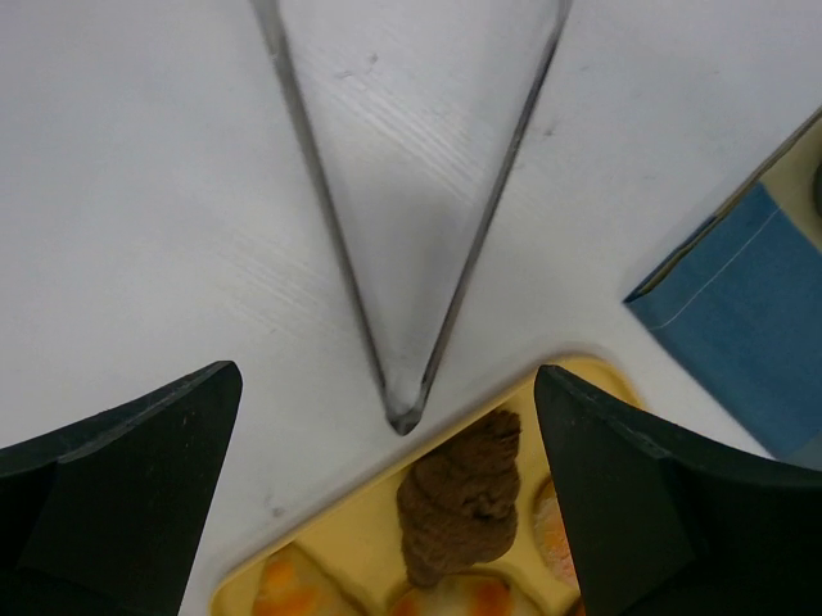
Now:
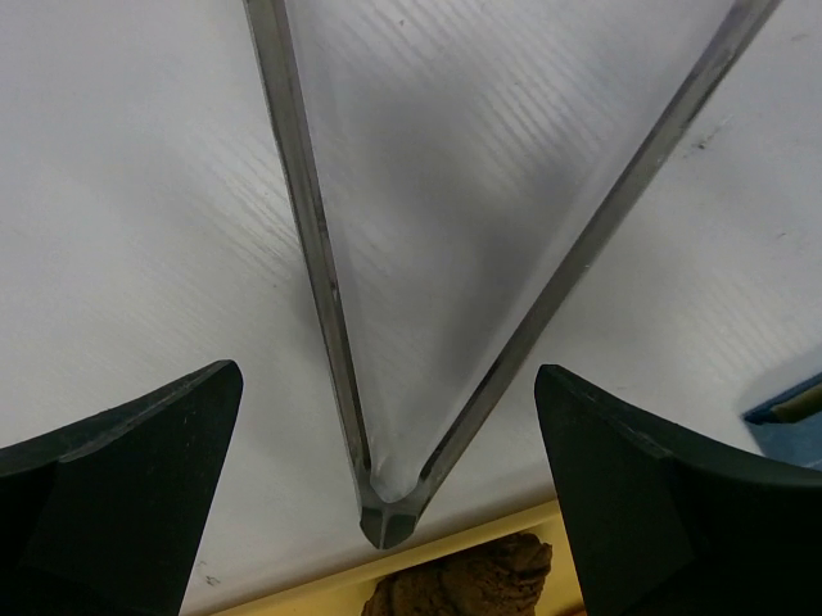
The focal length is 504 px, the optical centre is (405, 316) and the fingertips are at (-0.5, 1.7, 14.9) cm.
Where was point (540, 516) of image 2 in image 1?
[507, 394]
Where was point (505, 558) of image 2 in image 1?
[488, 428]
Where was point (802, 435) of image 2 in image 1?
[658, 302]
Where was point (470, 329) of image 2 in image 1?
[432, 272]
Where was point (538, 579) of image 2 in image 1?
[514, 437]
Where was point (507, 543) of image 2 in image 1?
[488, 419]
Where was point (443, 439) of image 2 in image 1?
[431, 355]
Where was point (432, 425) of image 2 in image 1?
[422, 347]
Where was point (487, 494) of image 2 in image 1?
[468, 392]
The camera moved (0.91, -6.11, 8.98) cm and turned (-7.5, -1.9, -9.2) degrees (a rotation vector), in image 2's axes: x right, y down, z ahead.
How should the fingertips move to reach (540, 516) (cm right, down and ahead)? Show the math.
In image 1: (507, 394)
Lens distortion: small
With the camera's turn undone = (507, 394) rotated by (7.5, 1.9, 9.2) degrees = (514, 344)
Parallax in y = 344 − 516 = -172 px
Pixels from centre = 344 − 316 = 28 px
Depth = (focal length × move down − pixels from centre × move ahead) ÷ parallax = (504 × (-6.11) − 28 × 8.98) ÷ (-172) = (-3079.44 − 251.44) ÷ (-172) = -3330.88 ÷ (-172) = 19.4 cm
Right of the camera = (x − centre x) × depth ÷ focal length = (540 − 405) × 19.4 ÷ 504 = 5.2 cm
Down from the camera = (y − centre y) × depth ÷ focal length = (516 − 316) × 19.4 ÷ 504 = 7.7 cm
Offset = (right, down, depth) − fingertips = (5.2, 7.7, 19.4) − (-0.5, 1.7, 14.9) = (5.7, 6.0, 4.5) cm
If I closed now, would that point be between the fingertips? no
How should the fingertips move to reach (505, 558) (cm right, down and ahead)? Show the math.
In image 1: (488, 428)
Lens distortion: small
With the camera's turn undone = (488, 428) rotated by (7.5, 1.9, 9.2) degrees = (490, 374)
Parallax in y = 374 − 558 = -184 px
Pixels from centre = 374 − 316 = 58 px
Depth = (focal length × move down − pixels from centre × move ahead) ÷ parallax = (504 × (-6.11) − 58 × 8.98) ÷ (-184) = (-3079.44 − 520.84) ÷ (-184) = -3600.28 ÷ (-184) = 19.6 cm
Right of the camera = (x − centre x) × depth ÷ focal length = (505 − 405) × 19.6 ÷ 504 = 3.9 cm
Down from the camera = (y − centre y) × depth ÷ focal length = (558 − 316) × 19.6 ÷ 504 = 9.4 cm
Offset = (right, down, depth) − fingertips = (3.9, 9.4, 19.6) − (-0.5, 1.7, 14.9) = (4.4, 7.7, 4.7) cm
If I closed now, would that point be between the fingertips? no
